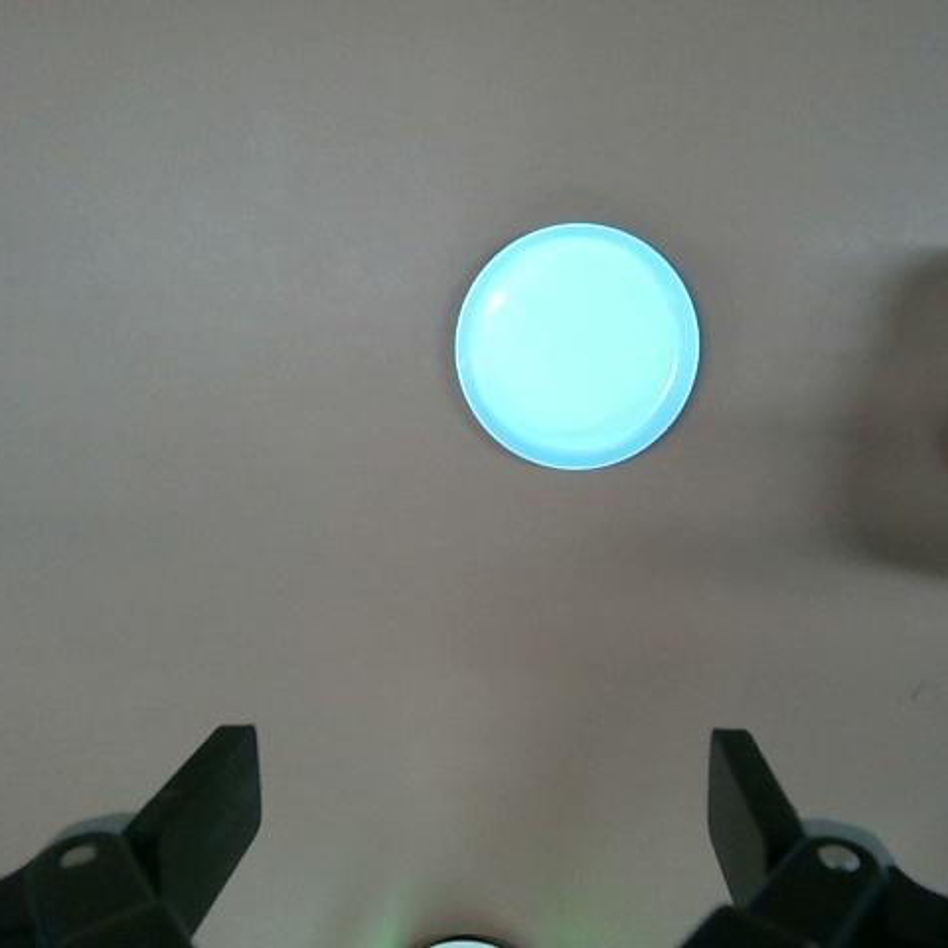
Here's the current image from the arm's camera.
Operator: Would the blue plate @ [575, 334] go between two walls 10 centimeters apart? Yes or no?
Robot: No.
Operator: Tell me the distance from the viewpoint to the blue plate @ [575, 334]. Give it in cm.
Robot: 59.3 centimeters.
